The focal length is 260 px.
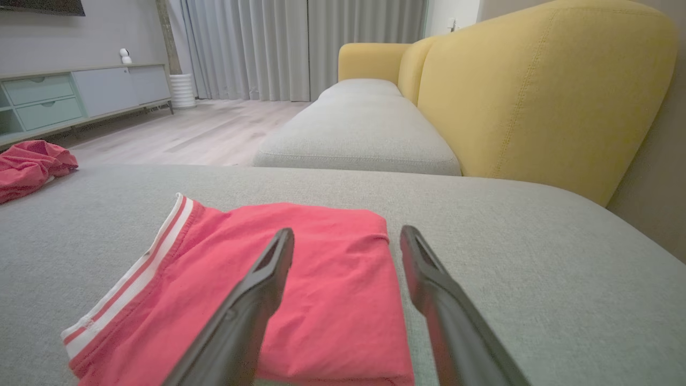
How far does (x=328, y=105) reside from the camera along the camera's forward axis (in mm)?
1148

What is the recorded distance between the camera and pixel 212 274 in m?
0.197

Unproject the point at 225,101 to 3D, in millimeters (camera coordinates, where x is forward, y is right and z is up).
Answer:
(3630, -1629, 1558)

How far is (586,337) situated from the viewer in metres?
0.195

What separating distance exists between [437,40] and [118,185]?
4.978 ft

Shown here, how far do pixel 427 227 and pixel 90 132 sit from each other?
3.080 meters

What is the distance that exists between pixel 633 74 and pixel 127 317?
811mm

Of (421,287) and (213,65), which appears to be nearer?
(421,287)

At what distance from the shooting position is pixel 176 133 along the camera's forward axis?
85.08 inches

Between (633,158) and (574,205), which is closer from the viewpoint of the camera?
(574,205)

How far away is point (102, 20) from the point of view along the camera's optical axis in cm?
225.3

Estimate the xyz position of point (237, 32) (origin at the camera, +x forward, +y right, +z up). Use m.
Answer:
(3.347, -1.365, 2.344)

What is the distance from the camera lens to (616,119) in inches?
19.53

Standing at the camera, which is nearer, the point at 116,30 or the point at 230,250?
the point at 230,250

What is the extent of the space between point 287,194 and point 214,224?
127mm

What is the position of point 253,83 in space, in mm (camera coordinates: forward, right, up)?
(3684, -1253, 1829)

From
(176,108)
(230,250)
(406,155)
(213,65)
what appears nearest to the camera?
(230,250)

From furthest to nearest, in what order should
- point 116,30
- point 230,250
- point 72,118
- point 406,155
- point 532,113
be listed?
point 116,30 > point 72,118 > point 406,155 > point 532,113 > point 230,250

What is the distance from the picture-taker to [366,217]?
25.2cm

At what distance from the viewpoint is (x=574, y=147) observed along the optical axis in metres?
0.533

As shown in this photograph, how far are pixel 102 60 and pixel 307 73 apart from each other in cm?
218.1

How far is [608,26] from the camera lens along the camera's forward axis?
1.435ft

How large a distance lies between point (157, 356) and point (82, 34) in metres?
3.287
